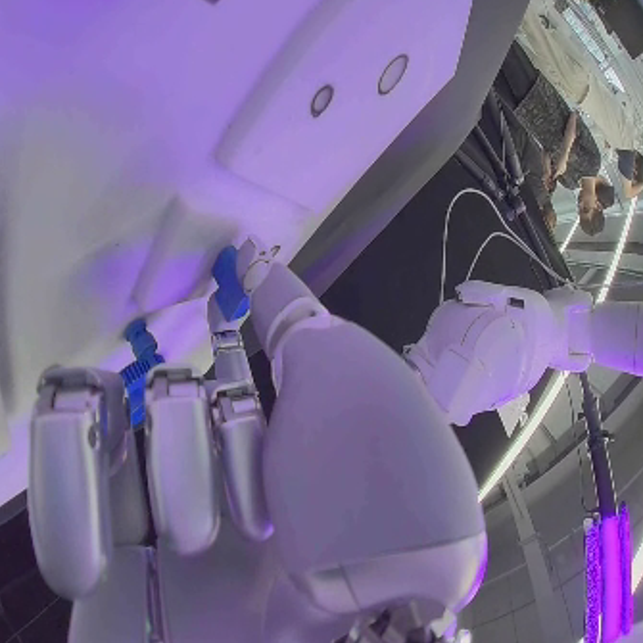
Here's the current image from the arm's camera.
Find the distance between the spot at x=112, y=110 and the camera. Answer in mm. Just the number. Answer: 44
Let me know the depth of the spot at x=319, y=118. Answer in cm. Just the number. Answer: 10.6
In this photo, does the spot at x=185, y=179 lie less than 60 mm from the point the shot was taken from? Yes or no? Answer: no
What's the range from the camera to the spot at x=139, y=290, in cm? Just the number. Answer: 10.0
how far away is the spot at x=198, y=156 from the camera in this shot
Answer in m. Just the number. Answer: 0.081
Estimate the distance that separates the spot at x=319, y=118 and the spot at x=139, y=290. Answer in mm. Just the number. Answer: 104
